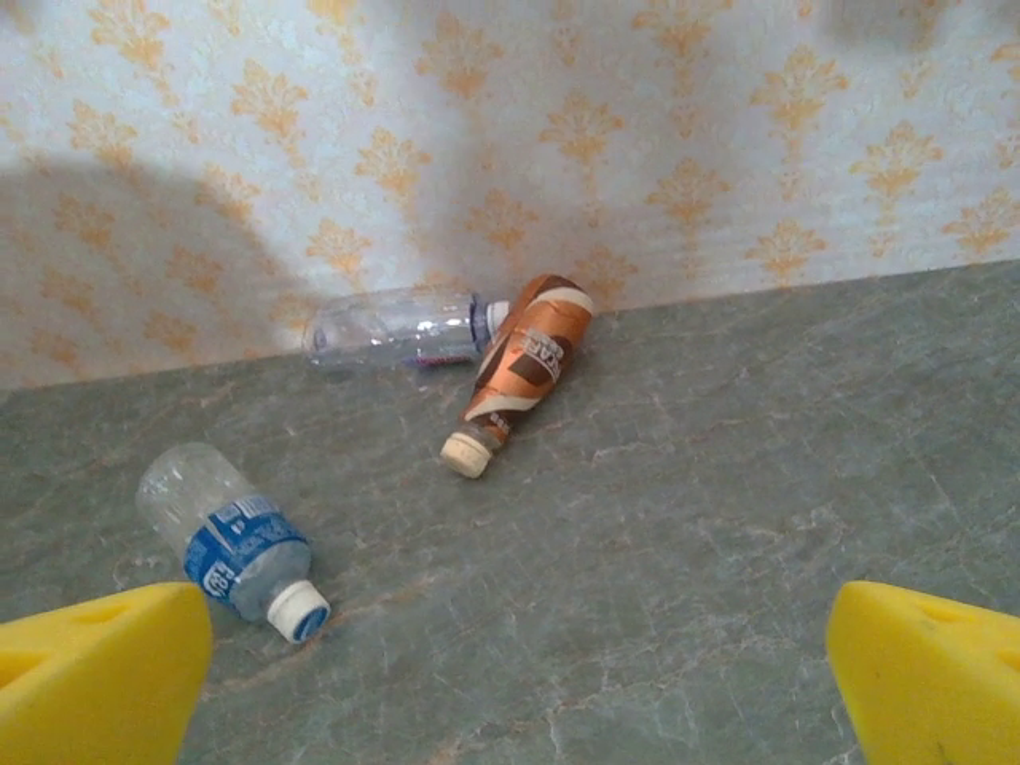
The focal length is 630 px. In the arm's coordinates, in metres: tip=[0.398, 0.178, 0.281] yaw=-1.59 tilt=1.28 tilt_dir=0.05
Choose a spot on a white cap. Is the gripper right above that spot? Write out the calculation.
White cap: at (298, 609)
Going straight down, the gripper lands: below the picture
Error right in the picture ≈ -0.190 m
Error up in the picture ≈ 0.129 m
Picture right, in the arm's axes = (cos(yaw), sin(yaw)) = (cos(-1.59), sin(-1.59)) = (-0.019, -1.000)
Picture up, in the arm's axes = (-sin(yaw), cos(yaw)) = (1.000, -0.019)
Move = error right × picture right + error up × picture up = -0.190 × (-0.019, -1.000) + 0.129 × (1.000, -0.019) = (0.133, 0.188) m
Target = tip + move = (0.398, 0.178) + (0.133, 0.188) = (0.531, 0.366) m
Length of the move = √(0.133² + 0.188²) = 0.230 m
Lined up (within 0.02 m)? 0.230 ≥ 0.02, so no
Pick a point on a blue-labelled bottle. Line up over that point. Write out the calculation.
Blue-labelled bottle: at (243, 550)
Going straight down, the gripper lands: below the picture
Error right in the picture ≈ -0.220 m
Error up in the picture ≈ 0.157 m
Picture right, in the arm's axes = (cos(yaw), sin(yaw)) = (cos(-1.59), sin(-1.59)) = (-0.019, -1.000)
Picture up, in the arm's axes = (-sin(yaw), cos(yaw)) = (1.000, -0.019)
Move = error right × picture right + error up × picture up = -0.220 × (-0.019, -1.000) + 0.157 × (1.000, -0.019) = (0.161, 0.217) m
Target = tip + move = (0.398, 0.178) + (0.161, 0.217) = (0.559, 0.395) m
Length of the move = √(0.161² + 0.217²) = 0.270 m
Lined up before moving (within 0.02 m)? 0.270 ≥ 0.02, so no
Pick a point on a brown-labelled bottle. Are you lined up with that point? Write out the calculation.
Brown-labelled bottle: at (536, 341)
Going straight down, the gripper lands: below the picture
Error right in the picture ≈ -0.036 m
Error up in the picture ≈ 0.302 m
Picture right, in the arm's axes = (cos(yaw), sin(yaw)) = (cos(-1.59), sin(-1.59)) = (-0.019, -1.000)
Picture up, in the arm's axes = (-sin(yaw), cos(yaw)) = (1.000, -0.019)
Move = error right × picture right + error up × picture up = -0.036 × (-0.019, -1.000) + 0.302 × (1.000, -0.019) = (0.303, 0.030) m
Target = tip + move = (0.398, 0.178) + (0.303, 0.030) = (0.701, 0.208) m
Length of the move = √(0.303² + 0.030²) = 0.304 m
Lined up (within 0.02 m)? 0.304 ≥ 0.02, so no
